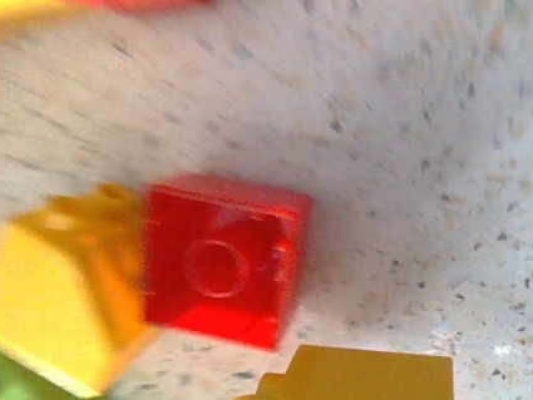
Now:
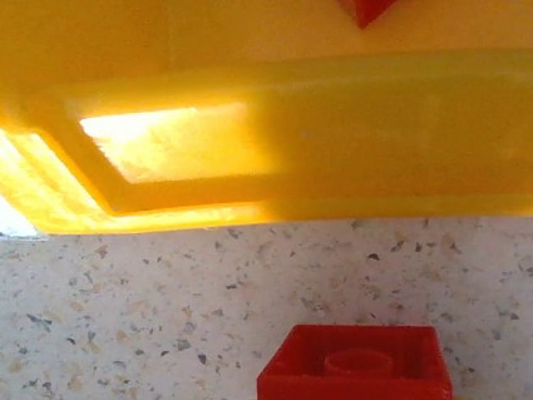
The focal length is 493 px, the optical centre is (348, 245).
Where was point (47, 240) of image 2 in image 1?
out of view
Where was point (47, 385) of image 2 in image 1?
out of view
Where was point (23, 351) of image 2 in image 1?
out of view
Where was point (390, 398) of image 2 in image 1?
moved
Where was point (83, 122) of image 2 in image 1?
out of view
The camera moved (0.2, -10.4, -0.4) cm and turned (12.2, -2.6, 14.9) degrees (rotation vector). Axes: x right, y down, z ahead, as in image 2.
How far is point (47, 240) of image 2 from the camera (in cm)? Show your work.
Same point in image 1: out of view, so can't triangulate
Estimated depth ≈ 11.7 cm
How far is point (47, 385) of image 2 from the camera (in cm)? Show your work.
Same point in image 1: out of view, so can't triangulate
Estimated depth ≈ 12.1 cm
